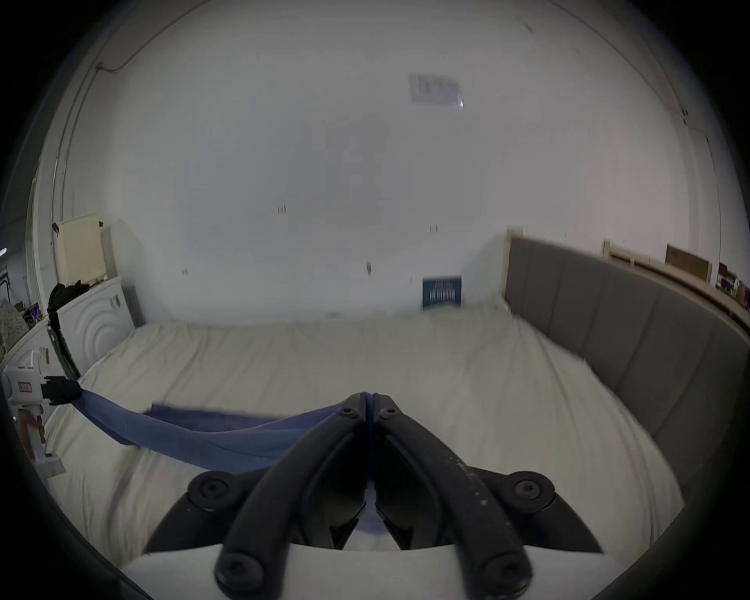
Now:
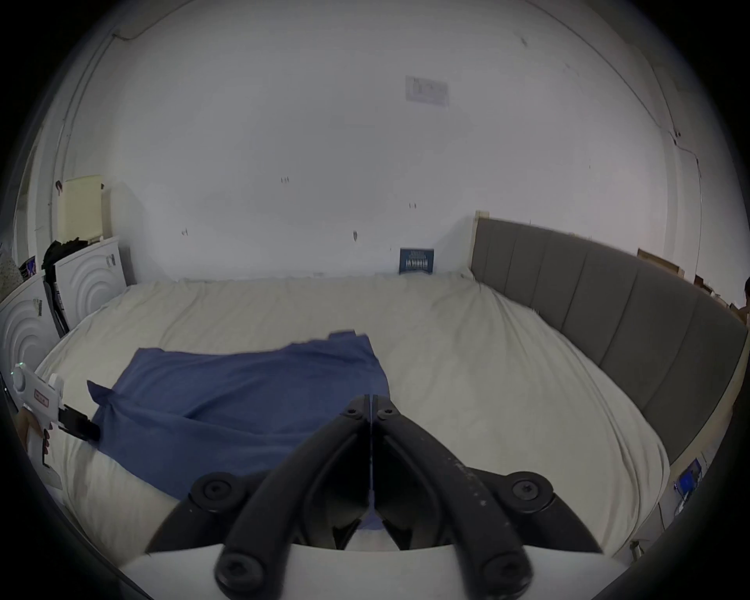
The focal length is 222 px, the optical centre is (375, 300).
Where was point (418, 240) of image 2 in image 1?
[442, 268]
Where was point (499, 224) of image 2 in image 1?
[538, 247]
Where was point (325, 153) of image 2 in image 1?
[326, 175]
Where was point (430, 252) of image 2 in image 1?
[457, 280]
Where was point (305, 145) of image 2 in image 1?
[301, 167]
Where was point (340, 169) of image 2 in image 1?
[345, 192]
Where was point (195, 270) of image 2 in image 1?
[200, 311]
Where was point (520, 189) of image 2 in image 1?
[551, 197]
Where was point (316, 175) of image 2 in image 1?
[317, 201]
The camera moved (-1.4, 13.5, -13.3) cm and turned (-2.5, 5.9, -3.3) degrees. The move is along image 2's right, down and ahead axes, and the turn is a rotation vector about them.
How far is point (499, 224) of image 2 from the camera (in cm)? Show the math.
In image 1: (538, 247)
Lens distortion: too large to triangulate
Estimated depth: about 78.0 cm
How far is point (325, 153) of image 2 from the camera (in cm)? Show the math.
In image 1: (326, 175)
Lens distortion: too large to triangulate
Estimated depth: about 86.1 cm
